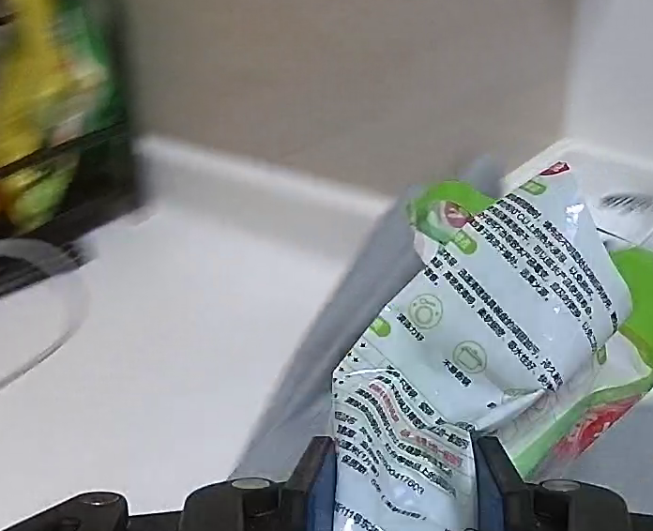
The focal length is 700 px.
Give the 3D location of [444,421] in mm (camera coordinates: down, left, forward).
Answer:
(34, -25, 149)

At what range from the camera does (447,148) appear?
1.426ft

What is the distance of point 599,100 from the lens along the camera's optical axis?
22.35 inches

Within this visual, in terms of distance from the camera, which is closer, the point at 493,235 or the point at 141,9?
the point at 493,235

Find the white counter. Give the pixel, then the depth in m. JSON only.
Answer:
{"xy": [129, 334], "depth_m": 0.446}

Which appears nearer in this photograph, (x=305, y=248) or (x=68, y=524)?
(x=68, y=524)

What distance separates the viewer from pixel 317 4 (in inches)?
17.41

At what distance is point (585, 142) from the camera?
1.939 feet

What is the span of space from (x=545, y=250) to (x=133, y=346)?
332mm

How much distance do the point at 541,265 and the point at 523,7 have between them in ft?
1.212

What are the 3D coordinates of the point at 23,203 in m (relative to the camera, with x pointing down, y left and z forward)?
(-0.050, 0.243, 0.521)

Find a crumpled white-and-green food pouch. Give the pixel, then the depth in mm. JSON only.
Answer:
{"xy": [486, 334], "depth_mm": 155}

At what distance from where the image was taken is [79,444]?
35.4 cm

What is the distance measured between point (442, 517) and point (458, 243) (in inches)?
2.50

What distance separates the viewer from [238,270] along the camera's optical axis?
0.516 m

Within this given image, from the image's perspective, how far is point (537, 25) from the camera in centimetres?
48.7

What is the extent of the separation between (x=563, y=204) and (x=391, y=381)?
0.193 ft

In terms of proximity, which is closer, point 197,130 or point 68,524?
point 68,524

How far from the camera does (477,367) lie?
0.506 ft
